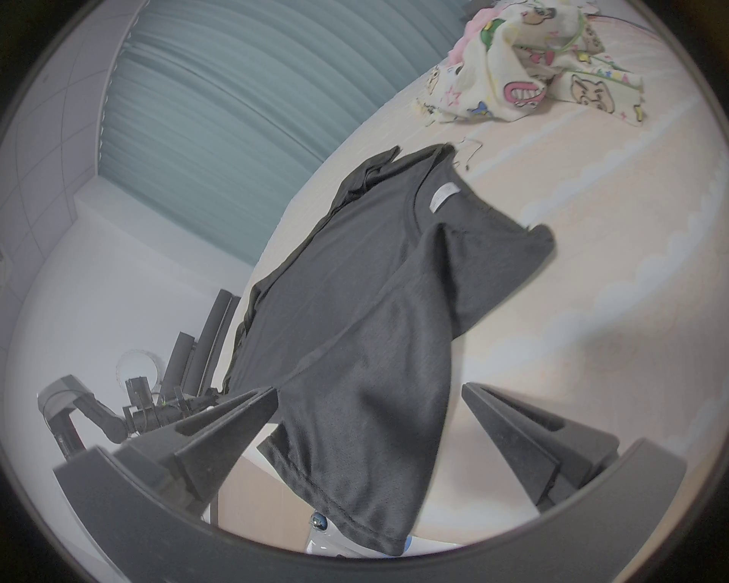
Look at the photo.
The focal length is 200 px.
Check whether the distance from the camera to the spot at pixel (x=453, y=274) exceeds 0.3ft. yes
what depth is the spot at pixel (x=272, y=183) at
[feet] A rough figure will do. ~5ft
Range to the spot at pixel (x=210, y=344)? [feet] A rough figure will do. ~5ft
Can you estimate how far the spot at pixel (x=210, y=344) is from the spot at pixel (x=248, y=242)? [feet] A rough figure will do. ~4ft
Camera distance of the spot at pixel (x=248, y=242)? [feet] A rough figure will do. ~7ft
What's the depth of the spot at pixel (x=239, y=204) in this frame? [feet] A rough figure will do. ~5ft
